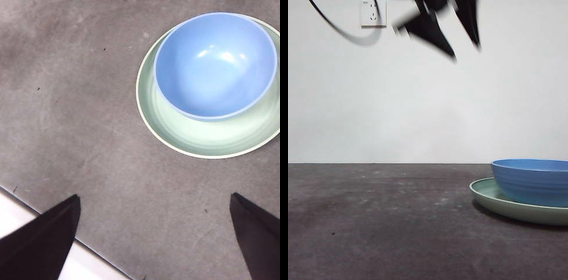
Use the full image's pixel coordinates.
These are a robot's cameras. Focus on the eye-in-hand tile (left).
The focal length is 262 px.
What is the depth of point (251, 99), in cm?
32.1
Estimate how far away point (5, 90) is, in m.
0.431
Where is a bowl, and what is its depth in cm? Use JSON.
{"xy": [216, 63], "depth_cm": 36.6}
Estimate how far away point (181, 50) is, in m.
0.351
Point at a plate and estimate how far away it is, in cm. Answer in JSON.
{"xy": [209, 137], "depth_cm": 33.3}
